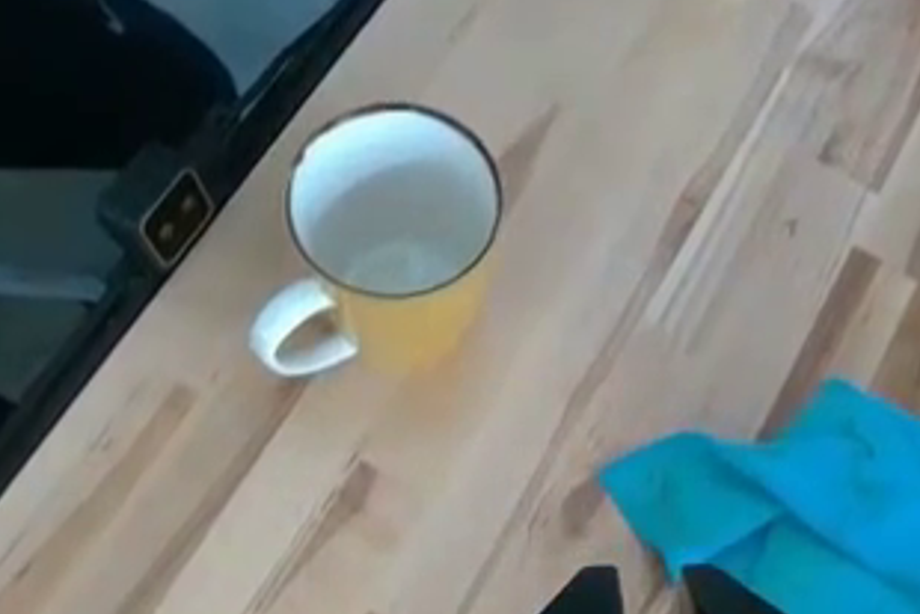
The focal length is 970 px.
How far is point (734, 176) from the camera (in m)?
0.58
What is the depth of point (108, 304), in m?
0.50
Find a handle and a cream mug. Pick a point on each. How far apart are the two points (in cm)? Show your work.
Handle: pixel (304, 301), depth: about 40.7 cm
Cream mug: pixel (396, 203), depth: about 45.4 cm
Offset across the image: about 6.1 cm
Depth offset = 45.4 - 40.7 = 4.7 cm
Total distance = sqrt(offset across the image^2 + depth offset^2) = sqrt(6.1^2 + 4.7^2) = 7.7 cm
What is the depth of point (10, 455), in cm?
47.5
